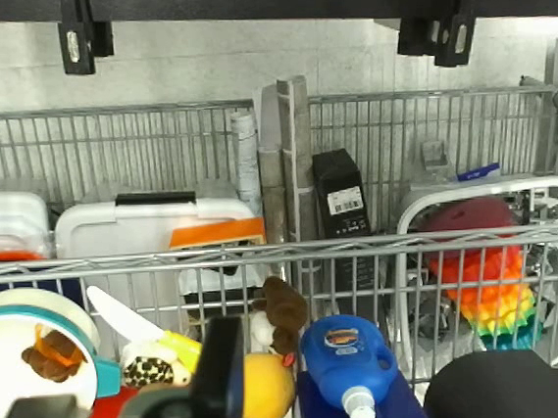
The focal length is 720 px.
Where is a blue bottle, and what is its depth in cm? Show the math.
Position in the image: (350, 362)
Edges: (317, 387), (389, 348)
Size in pixels = √((389 − 317)² + (387 − 348)²) = 82 px
Physical size ≈ 7.0 cm
Distance = focal length × physical size ÷ size in pixels = 720 × 7.0 ÷ 82 = 61.5 cm
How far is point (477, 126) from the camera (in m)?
1.276
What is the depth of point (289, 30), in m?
1.239
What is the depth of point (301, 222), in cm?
117.2
